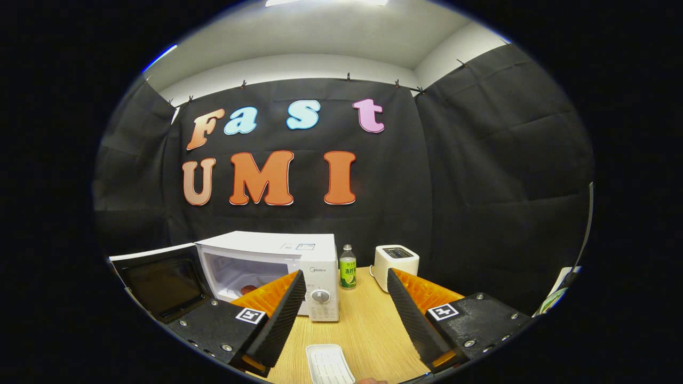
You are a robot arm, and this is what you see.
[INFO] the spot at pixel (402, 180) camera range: 96.2cm
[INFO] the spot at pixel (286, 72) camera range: 94.2cm
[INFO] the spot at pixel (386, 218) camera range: 93.1cm
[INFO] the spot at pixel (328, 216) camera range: 88.1cm
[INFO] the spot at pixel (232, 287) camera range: 41.7cm
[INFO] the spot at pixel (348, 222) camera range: 89.7cm
